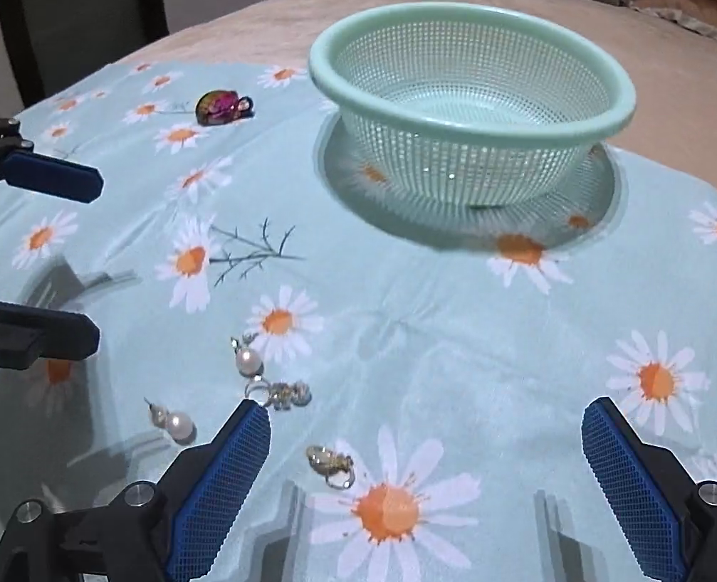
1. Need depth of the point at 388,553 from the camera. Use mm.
134mm
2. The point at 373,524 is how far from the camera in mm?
142mm
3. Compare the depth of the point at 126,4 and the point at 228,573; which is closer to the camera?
the point at 228,573
